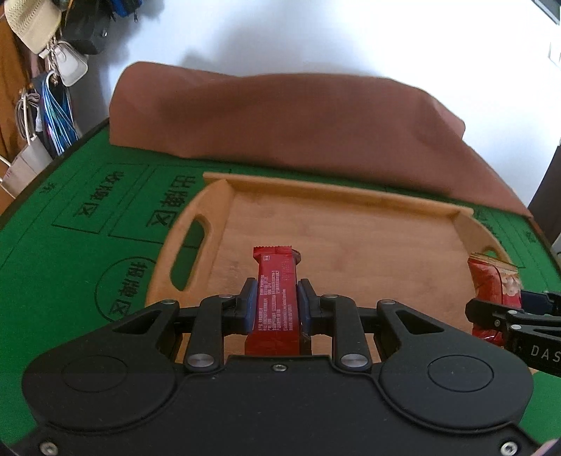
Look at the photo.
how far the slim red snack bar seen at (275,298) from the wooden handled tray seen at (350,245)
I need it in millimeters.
about 157 mm
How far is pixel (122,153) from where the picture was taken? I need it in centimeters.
about 39.8 cm
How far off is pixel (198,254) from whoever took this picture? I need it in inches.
about 9.0 in
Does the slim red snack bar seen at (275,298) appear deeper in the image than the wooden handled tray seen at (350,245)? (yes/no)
no
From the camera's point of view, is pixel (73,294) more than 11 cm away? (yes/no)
yes
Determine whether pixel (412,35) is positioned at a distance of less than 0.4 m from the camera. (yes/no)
no
